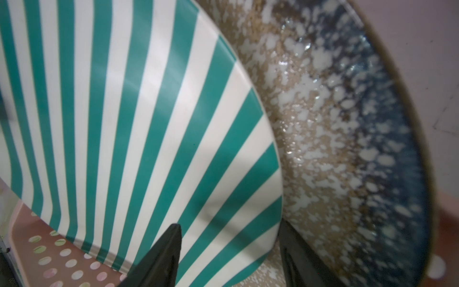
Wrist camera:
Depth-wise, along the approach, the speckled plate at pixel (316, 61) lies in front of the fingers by 13 millimetres.
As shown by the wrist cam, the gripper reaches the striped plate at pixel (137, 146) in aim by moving up.
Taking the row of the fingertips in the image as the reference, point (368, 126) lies above it.
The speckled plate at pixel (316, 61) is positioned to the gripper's right.
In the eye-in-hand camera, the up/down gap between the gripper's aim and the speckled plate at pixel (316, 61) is 85 millimetres up.
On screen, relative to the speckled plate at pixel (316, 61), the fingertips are lower.
